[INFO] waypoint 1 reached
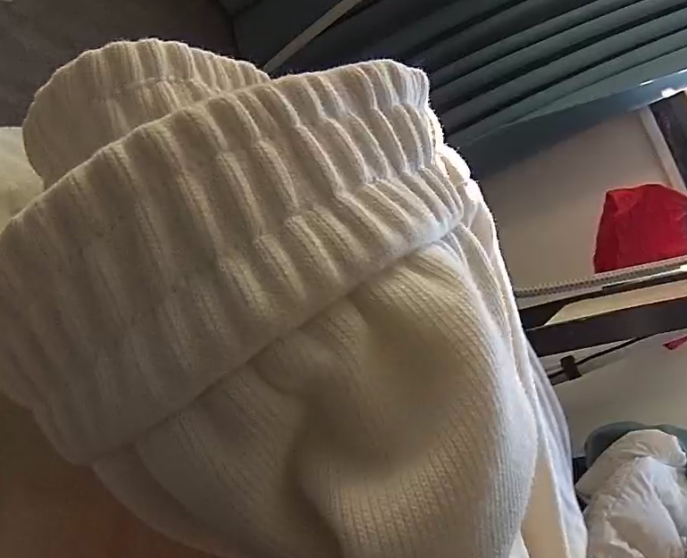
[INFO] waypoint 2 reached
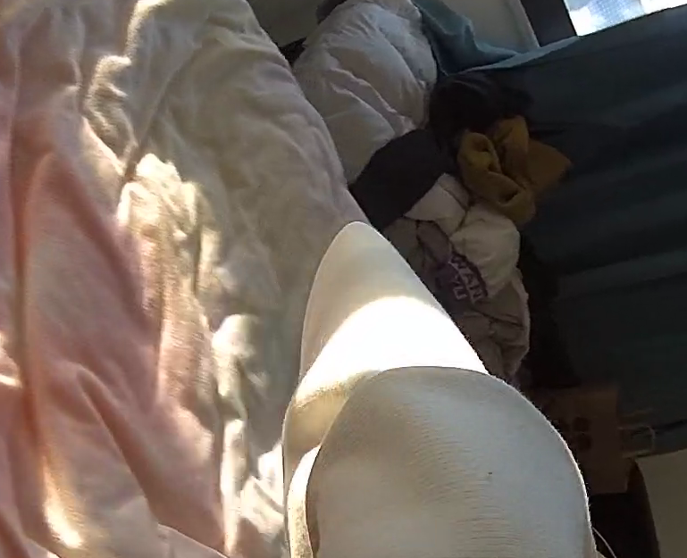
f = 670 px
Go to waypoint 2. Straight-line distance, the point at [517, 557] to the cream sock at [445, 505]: 16 millimeters.
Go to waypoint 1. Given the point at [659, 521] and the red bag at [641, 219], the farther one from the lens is the red bag at [641, 219].
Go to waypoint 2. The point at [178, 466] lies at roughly 368 millimeters from the camera.
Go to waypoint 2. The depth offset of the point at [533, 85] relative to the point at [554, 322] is -345 millimeters.
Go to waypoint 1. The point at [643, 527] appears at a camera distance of 984 millimeters.
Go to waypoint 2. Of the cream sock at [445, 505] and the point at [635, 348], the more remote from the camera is the point at [635, 348].
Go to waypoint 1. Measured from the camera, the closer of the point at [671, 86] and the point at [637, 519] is the point at [637, 519].
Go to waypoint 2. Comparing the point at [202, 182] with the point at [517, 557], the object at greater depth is the point at [202, 182].
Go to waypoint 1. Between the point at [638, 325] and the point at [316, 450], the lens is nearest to the point at [316, 450].
